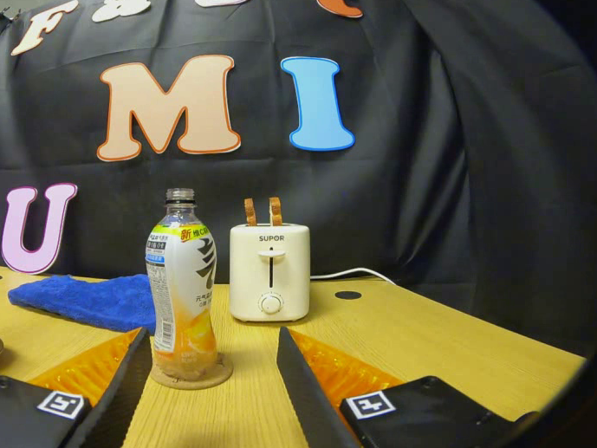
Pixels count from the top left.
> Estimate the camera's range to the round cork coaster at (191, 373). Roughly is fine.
0.22 m
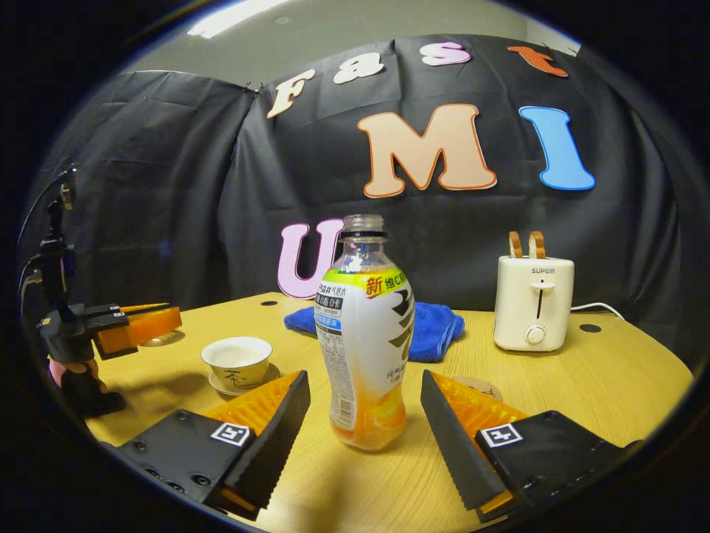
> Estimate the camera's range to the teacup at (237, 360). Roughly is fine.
0.24 m
